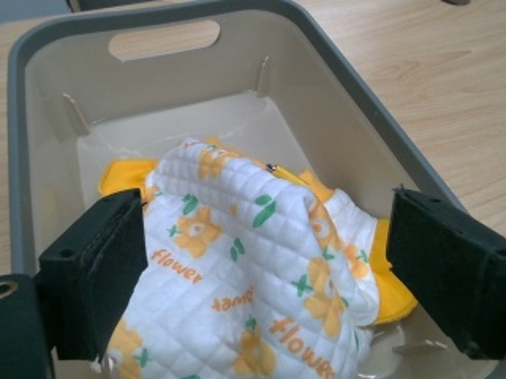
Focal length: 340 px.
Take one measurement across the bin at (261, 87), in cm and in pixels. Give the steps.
True size ≈ 19.3 cm
Edges: (10, 152), (372, 93)
Apparent size = √((372 - 10)² + (152 - 93)²) = 367 px
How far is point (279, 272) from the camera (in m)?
0.133
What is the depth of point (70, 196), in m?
0.218
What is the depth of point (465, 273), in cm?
7.1
